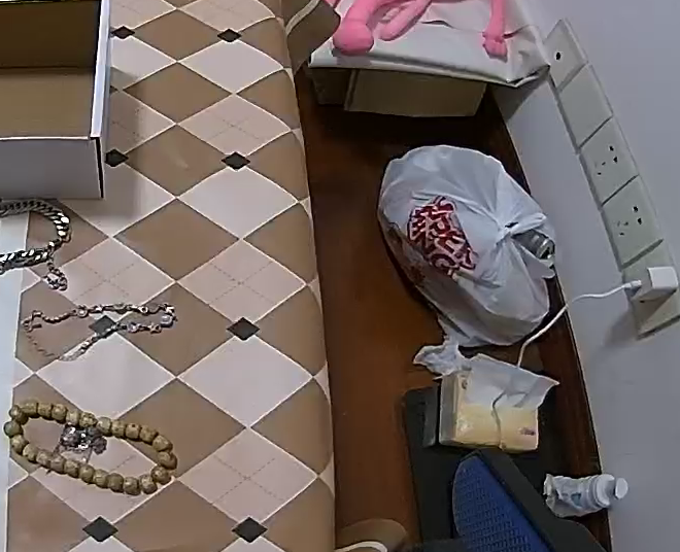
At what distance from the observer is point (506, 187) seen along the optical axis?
0.855 m

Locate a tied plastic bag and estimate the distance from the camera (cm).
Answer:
(467,244), 77.9 cm

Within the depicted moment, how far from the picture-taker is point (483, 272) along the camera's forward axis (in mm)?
799

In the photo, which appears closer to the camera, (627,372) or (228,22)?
(228,22)

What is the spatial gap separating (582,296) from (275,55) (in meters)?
0.599

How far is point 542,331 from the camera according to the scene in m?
0.931

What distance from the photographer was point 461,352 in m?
0.910

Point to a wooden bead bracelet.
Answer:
[91,446]

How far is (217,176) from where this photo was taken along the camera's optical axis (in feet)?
1.377

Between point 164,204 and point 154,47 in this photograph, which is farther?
point 154,47

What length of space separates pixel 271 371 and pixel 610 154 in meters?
0.616

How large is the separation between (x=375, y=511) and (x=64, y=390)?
566 millimetres

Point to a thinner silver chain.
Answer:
(101,328)

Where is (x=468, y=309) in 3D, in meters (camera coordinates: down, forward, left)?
(0.045, 0.858, -0.177)

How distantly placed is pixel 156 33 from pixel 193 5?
0.149 feet

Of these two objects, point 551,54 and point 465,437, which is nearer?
point 465,437

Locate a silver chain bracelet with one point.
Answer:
[11, 235]

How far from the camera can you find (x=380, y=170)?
1008mm

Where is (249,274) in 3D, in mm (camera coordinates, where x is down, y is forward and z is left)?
(-1, 398, 57)

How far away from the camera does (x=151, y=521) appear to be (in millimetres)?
324

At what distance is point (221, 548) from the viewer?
1.080 ft
